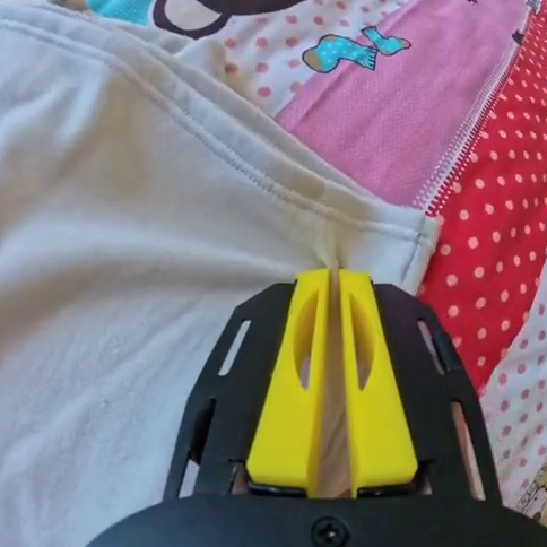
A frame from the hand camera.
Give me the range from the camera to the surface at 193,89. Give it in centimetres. 13.6 cm.
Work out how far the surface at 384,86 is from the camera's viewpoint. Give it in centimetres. 15.7 cm.
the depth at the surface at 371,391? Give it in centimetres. 7.1 cm.
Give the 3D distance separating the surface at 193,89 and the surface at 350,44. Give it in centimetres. 9.8 cm.
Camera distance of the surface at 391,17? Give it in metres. 0.166 m.
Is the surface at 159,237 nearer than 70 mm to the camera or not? No.
